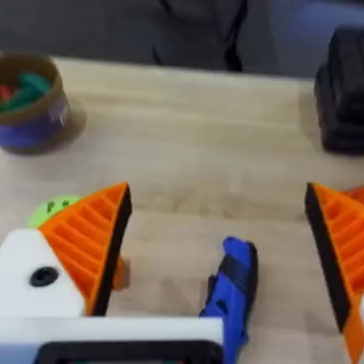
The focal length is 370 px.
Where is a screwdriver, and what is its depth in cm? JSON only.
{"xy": [234, 288], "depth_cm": 41.0}
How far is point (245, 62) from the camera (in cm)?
159.4
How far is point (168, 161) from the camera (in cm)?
56.1
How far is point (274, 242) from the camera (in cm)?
48.4
